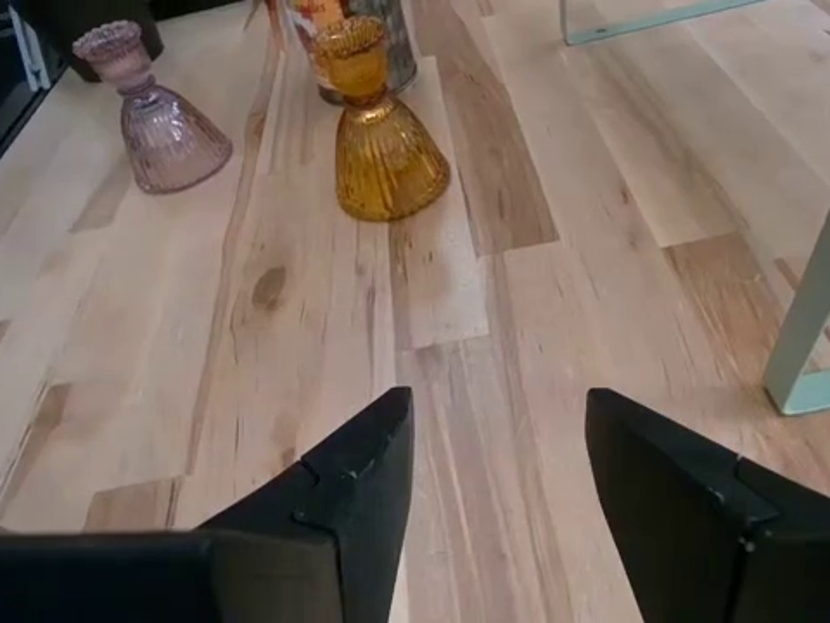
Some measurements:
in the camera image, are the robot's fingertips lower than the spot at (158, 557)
no
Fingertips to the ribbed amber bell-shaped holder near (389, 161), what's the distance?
22.7 cm
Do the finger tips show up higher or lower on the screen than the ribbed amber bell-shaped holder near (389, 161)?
lower
